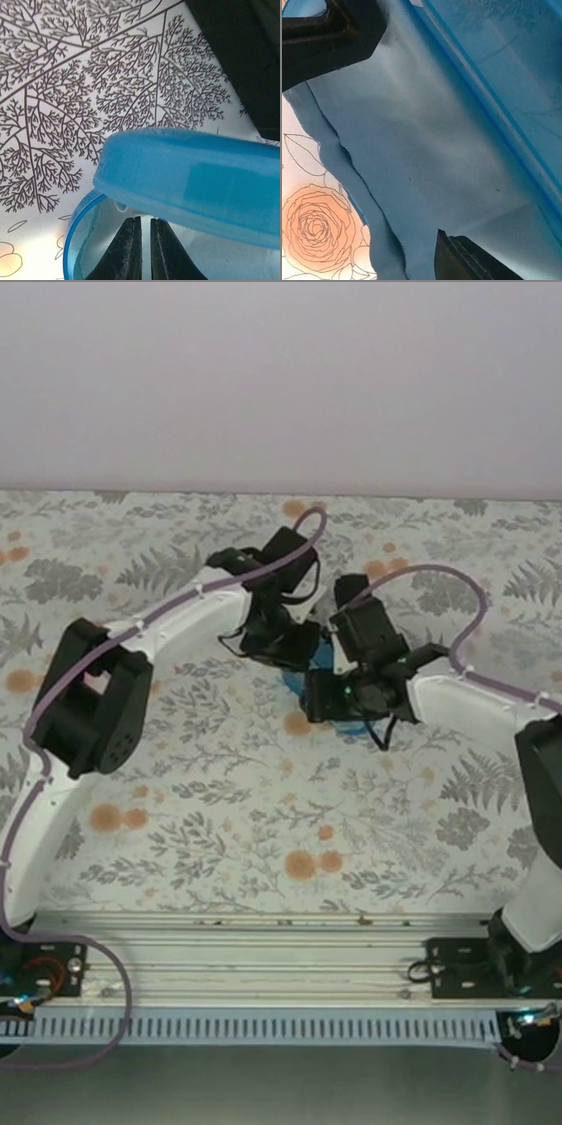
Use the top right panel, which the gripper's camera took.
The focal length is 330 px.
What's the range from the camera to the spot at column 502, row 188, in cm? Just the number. 13.2
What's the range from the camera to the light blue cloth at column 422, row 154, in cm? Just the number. 13.3
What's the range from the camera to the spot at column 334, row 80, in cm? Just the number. 13.6
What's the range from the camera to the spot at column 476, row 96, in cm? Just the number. 13.5
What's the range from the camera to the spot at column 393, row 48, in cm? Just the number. 13.4
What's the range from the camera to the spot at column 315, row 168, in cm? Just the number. 13.8
